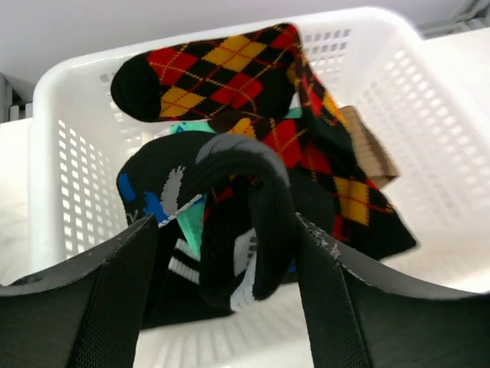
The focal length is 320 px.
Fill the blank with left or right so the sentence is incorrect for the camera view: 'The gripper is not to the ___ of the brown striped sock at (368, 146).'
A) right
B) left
B
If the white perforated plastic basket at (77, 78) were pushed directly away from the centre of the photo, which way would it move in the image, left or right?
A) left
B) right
A
